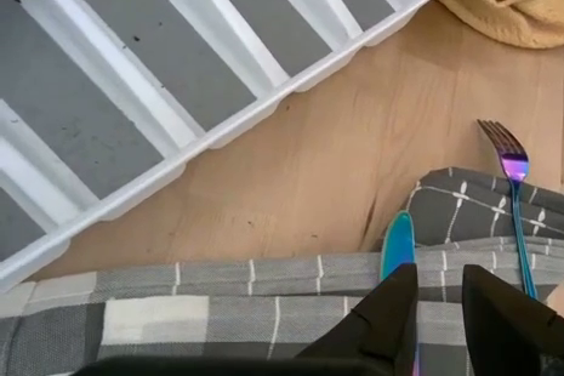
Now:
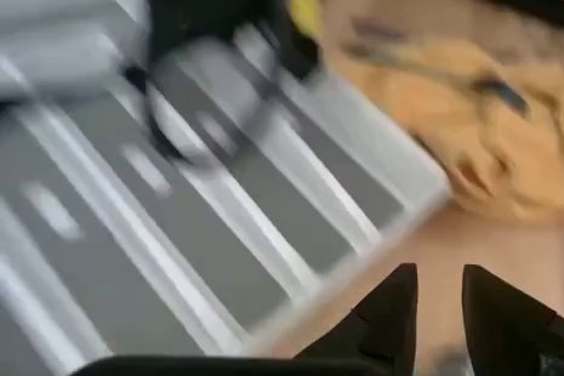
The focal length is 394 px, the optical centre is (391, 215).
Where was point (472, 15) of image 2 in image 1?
out of view
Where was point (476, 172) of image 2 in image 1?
out of view
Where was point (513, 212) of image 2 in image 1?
[520, 30]
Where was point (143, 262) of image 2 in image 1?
[67, 37]
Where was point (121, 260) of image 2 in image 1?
[35, 30]
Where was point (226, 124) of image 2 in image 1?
out of view
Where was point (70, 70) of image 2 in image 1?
out of view
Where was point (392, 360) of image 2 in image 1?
on the gripper
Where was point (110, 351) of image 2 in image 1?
[41, 137]
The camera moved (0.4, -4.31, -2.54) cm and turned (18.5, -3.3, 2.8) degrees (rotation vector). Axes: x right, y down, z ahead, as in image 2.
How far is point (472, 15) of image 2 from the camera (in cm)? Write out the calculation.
Match in image 1: out of view, so can't triangulate
Depth by eye: about 54.3 cm
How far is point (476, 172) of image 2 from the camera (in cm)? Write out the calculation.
Match in image 1: out of view, so can't triangulate
Depth by eye: about 33.3 cm
